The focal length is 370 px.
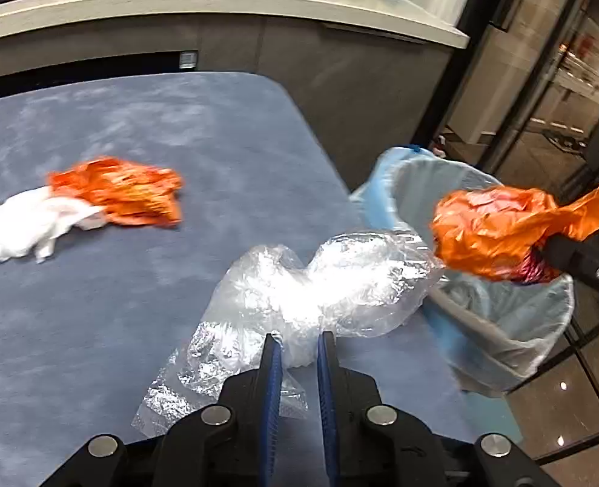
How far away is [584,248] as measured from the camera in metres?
0.143

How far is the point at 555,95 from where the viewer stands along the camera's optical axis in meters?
2.312

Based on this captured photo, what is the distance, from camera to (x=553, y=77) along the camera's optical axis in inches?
25.65

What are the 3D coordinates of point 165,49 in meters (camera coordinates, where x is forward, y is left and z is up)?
(0.581, 0.242, 0.353)

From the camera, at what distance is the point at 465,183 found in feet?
1.386

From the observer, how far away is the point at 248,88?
0.426m

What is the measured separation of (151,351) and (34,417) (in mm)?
87

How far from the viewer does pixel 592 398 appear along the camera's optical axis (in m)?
1.129

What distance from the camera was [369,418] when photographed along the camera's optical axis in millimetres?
76

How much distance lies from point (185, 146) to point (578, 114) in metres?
3.641

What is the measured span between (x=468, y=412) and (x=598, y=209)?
15.8 cm

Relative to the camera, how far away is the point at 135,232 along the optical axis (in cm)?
25.5

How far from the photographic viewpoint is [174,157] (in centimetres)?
31.5

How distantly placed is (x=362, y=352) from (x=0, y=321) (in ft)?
0.802

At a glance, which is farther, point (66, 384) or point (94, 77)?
point (94, 77)

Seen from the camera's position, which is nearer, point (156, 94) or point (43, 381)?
point (43, 381)

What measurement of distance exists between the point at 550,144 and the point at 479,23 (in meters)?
2.552

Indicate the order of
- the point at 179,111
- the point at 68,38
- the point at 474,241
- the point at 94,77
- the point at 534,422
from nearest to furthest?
1. the point at 474,241
2. the point at 179,111
3. the point at 68,38
4. the point at 94,77
5. the point at 534,422

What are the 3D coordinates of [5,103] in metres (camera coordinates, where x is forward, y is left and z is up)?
(0.327, 0.359, 0.173)

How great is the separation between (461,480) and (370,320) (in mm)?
86

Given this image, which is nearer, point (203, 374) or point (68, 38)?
point (203, 374)

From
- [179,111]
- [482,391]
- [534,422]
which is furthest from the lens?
[534,422]

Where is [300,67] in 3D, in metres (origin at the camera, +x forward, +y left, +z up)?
(0.720, -0.002, 0.368)
